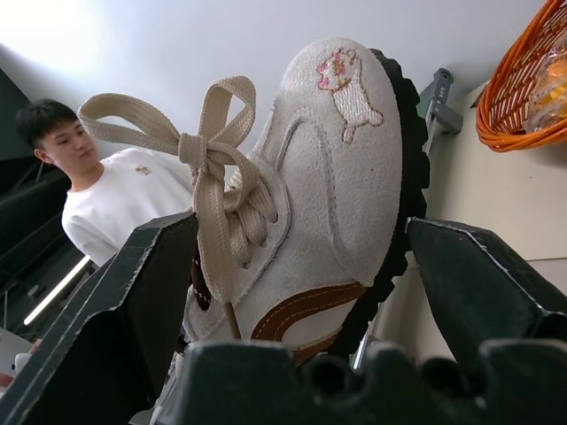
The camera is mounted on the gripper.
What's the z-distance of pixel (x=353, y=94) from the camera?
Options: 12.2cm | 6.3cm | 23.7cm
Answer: 12.2cm
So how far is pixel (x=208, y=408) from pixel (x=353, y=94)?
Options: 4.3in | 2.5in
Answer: 4.3in
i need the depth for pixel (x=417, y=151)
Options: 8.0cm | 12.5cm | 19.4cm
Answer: 12.5cm
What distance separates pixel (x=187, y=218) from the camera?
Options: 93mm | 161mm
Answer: 93mm
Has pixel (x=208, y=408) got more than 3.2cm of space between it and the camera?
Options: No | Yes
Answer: Yes
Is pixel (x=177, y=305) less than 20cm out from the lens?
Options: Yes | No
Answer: Yes
